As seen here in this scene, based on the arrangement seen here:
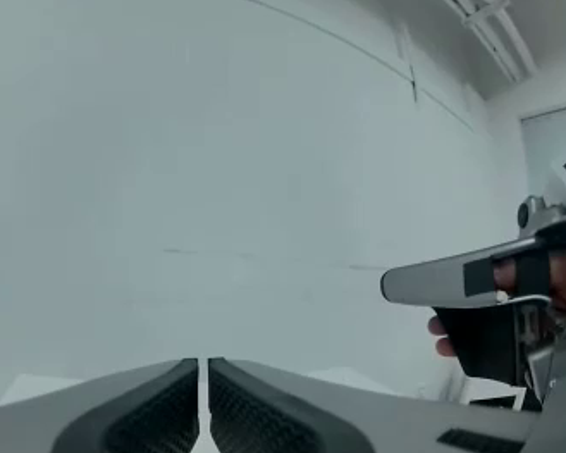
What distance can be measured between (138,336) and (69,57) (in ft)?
3.025

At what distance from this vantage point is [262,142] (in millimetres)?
890

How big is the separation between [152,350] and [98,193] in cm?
50.1

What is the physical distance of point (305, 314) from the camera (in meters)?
0.952

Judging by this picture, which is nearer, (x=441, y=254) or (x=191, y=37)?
(x=191, y=37)

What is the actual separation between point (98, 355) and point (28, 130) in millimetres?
718

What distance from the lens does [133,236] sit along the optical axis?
65.2 cm

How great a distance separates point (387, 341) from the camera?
1204mm

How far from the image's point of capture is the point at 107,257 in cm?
61.0

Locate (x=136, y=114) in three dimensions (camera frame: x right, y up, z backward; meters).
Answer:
(-0.426, 0.352, -0.667)

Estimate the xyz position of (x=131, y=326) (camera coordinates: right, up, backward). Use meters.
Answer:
(-0.426, -0.298, -0.634)

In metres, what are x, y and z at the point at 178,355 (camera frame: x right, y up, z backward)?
(-0.306, -0.406, -0.703)

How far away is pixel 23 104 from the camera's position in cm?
47.7

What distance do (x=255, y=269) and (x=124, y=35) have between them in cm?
92.0

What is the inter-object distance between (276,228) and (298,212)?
109mm

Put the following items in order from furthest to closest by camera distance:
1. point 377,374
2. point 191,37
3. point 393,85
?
point 393,85 > point 377,374 > point 191,37

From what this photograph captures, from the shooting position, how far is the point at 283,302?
90.3 cm

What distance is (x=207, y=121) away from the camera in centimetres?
78.8

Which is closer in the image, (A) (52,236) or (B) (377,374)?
(A) (52,236)

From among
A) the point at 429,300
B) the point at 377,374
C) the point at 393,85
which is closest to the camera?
the point at 429,300

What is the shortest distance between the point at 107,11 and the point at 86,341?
1119mm

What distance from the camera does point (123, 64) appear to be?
2.114ft

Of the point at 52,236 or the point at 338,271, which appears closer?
the point at 52,236
